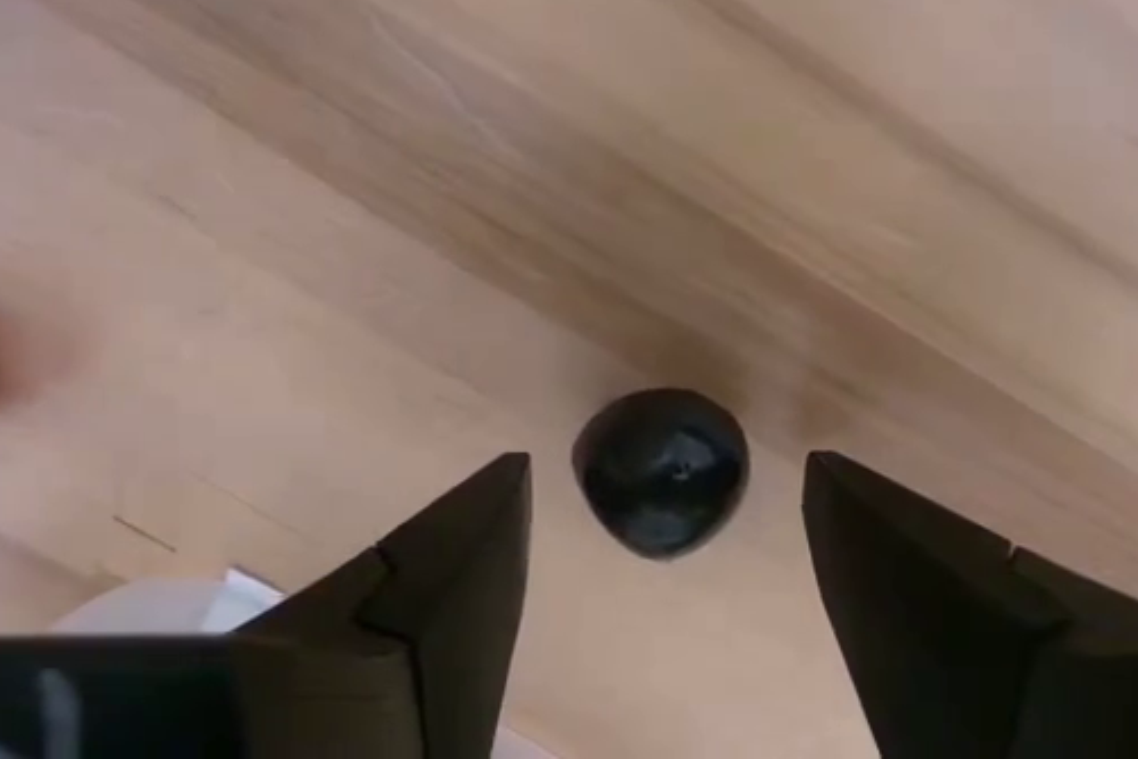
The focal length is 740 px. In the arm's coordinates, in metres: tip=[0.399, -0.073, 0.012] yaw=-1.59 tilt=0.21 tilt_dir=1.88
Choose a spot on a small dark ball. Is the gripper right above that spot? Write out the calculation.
Small dark ball: at (662, 469)
Going straight down, the gripper lands at: (685, 481)
Offset right in the picture: about -0.004 m
Offset up in the picture: about 0.002 m
Picture right, in the arm's axes = (cos(yaw), sin(yaw)) = (cos(-1.59), sin(-1.59)) = (-0.019, -1.000)
Picture up, in the arm's axes = (-sin(yaw), cos(yaw)) = (1.000, -0.019)
Move = offset right * picture right + offset up * picture up = -0.004 * (-0.019, -1.000) + 0.002 * (1.000, -0.019) = (0.002, 0.004) m
New position = tip + move = (0.399, -0.073) + (0.002, 0.004) = (0.401, -0.069) m
Distance to move = sqrt(0.002^2 + 0.004^2) = 0.004 m
Lined up (within 0.02 m)? 0.004 < 0.02, so yes
